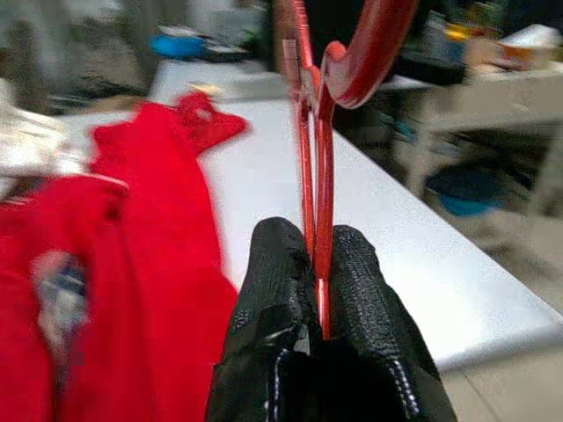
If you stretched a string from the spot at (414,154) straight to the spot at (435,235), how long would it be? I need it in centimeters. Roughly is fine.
77 centimeters

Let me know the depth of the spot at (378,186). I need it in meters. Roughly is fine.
0.42 meters

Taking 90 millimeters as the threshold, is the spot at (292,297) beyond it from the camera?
no

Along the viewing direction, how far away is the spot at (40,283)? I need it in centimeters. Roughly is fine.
22 centimeters

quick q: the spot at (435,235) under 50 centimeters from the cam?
yes

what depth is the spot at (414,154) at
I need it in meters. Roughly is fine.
1.04 meters

